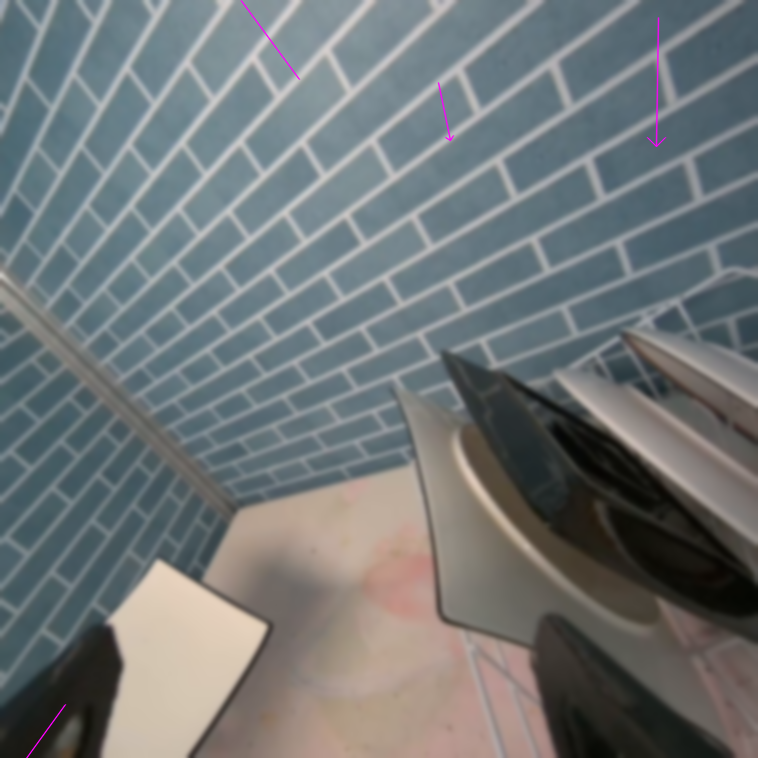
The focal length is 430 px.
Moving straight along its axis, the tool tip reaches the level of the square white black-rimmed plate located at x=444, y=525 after 11.8 cm.
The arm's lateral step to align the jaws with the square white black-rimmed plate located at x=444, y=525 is 7.1 cm to the right.
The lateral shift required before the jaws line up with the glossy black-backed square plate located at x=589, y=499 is 14.4 cm to the right.
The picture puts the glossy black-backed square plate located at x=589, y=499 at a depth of 22.5 cm.
